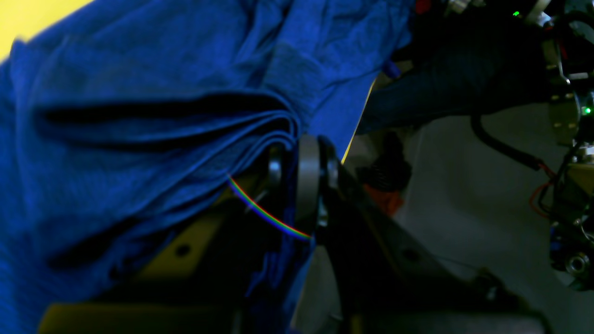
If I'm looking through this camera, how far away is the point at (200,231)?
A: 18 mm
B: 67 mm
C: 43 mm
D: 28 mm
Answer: B
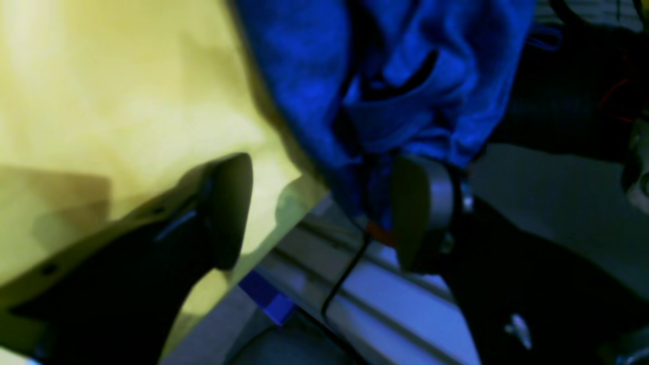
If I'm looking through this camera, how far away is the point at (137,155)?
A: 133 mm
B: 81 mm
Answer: B
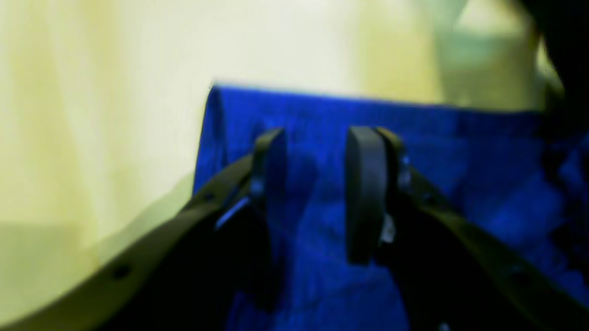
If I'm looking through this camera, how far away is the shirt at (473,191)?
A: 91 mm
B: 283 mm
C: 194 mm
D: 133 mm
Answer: C
